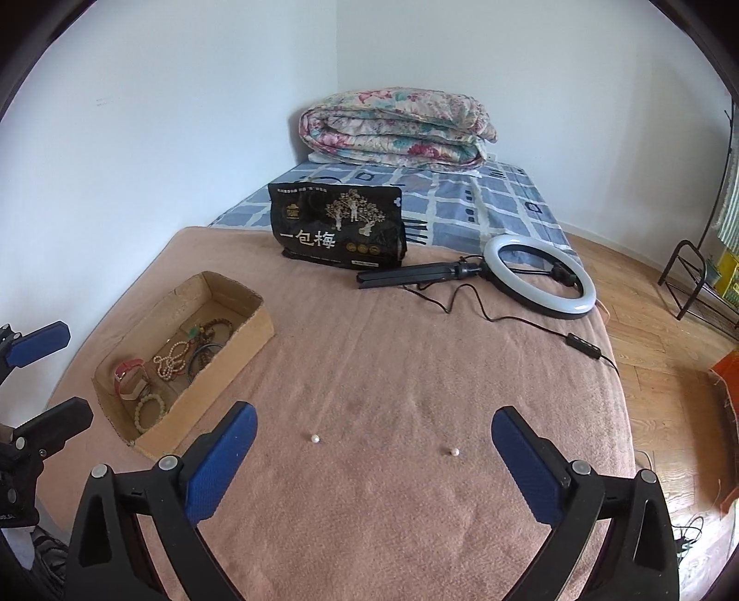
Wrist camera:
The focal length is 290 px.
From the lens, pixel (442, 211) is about 70.2 centimetres away.
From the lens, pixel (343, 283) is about 46.6 centimetres away.
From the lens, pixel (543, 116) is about 95.8 centimetres away.
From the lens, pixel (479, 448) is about 27.4 centimetres away.
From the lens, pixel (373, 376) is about 34.4 centimetres away.
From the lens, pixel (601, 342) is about 37.6 centimetres away.
